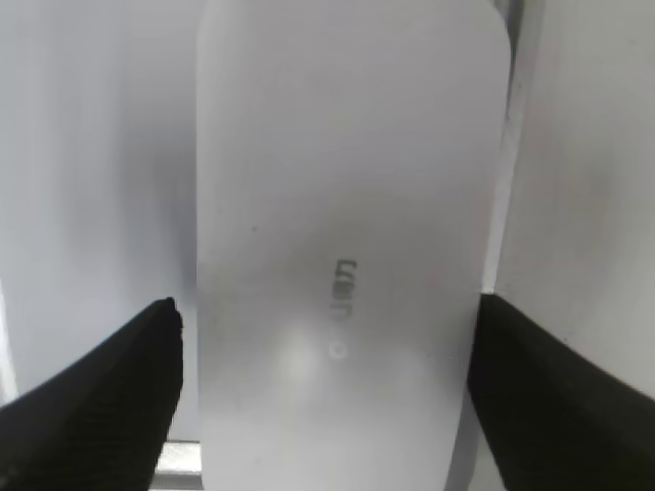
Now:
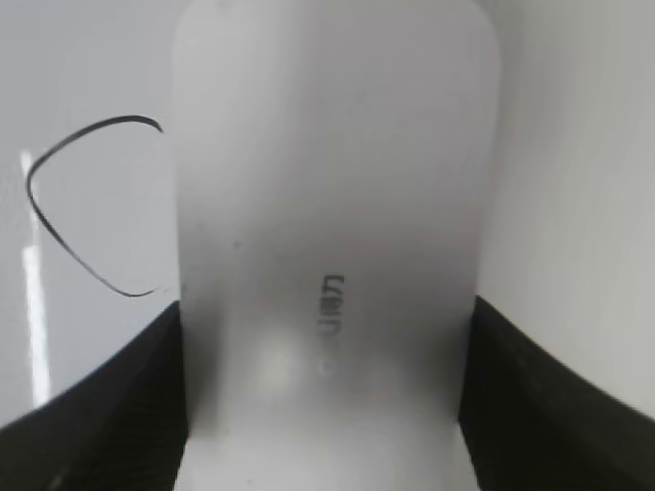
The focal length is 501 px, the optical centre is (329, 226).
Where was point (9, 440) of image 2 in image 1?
on the gripper
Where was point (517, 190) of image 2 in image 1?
out of view
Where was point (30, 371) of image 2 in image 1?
out of view
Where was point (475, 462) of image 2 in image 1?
on the gripper
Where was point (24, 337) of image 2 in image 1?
out of view
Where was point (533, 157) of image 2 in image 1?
out of view
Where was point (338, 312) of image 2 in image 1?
moved
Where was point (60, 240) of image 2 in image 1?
out of view
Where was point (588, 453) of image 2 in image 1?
on the gripper
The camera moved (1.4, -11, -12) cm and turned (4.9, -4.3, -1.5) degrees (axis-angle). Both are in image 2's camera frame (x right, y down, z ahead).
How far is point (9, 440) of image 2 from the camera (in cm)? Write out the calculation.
Match in image 1: it moves with the camera, so can't triangulate
Depth by eye ≈ 6.6 cm
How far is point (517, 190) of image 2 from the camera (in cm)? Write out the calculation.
Match in image 1: out of view, so can't triangulate
Depth by eye ≈ 23.1 cm
